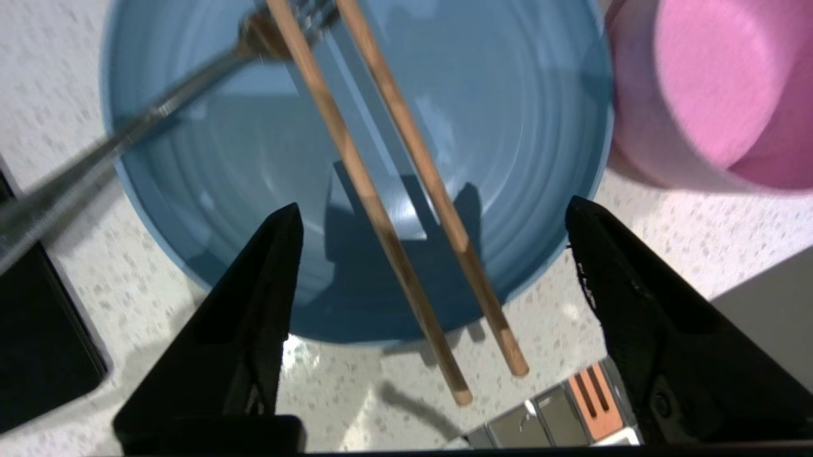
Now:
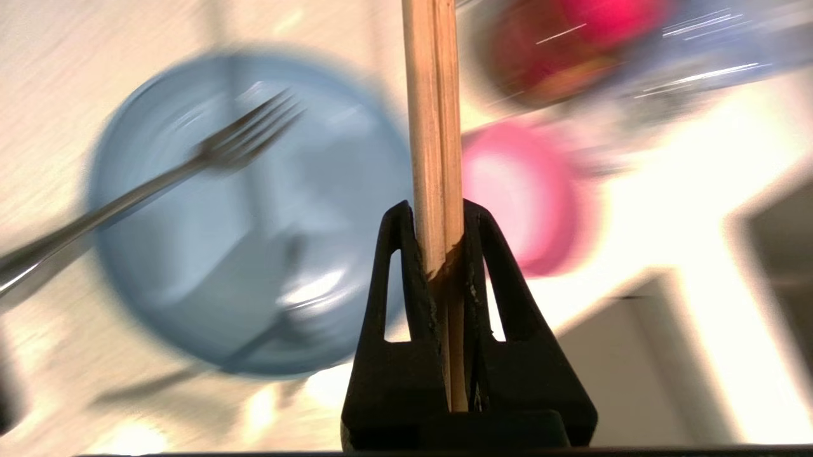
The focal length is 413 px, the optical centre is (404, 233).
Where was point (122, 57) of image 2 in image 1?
out of view
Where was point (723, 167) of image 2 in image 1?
out of view
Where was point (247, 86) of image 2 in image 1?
out of view
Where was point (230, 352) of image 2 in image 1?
[310, 303]
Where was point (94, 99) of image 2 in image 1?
out of view
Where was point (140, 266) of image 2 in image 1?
[189, 198]
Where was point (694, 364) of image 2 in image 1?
out of view
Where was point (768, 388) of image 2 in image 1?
out of view
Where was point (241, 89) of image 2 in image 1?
out of view
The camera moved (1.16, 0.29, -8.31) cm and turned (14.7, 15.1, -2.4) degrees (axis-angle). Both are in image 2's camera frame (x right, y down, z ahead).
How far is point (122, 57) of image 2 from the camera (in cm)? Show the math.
Same point in image 1: out of view, so can't triangulate
Depth ~ 26.1 cm
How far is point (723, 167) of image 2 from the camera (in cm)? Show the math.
Same point in image 1: out of view, so can't triangulate
Depth ~ 45.6 cm
